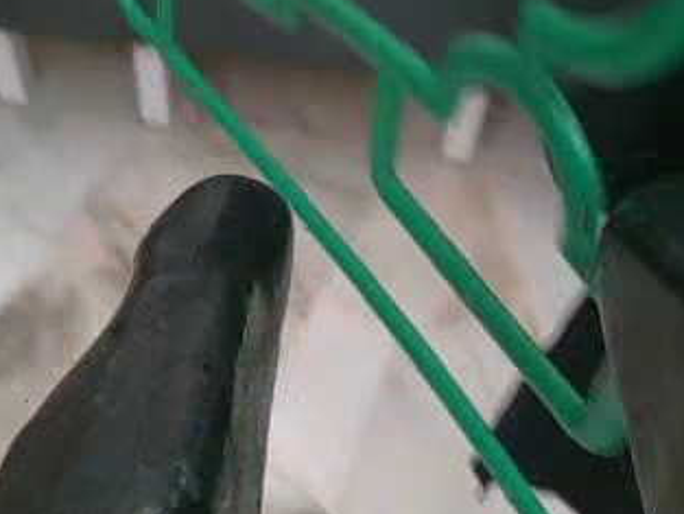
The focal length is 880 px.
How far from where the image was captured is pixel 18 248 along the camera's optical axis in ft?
3.325

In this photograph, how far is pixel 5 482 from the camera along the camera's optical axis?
62mm

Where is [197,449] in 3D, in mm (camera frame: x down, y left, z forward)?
(13, 9, 61)

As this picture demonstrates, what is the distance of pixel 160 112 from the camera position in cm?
111.0

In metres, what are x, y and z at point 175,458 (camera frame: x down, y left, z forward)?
(0.013, 0.011, 0.060)

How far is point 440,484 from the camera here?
89.0 centimetres

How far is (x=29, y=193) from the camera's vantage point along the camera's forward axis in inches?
41.70

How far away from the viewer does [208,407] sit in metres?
0.063

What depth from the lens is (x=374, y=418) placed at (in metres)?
0.925

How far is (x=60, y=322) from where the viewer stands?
96.6 centimetres

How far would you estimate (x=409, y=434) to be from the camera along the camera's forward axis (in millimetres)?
917
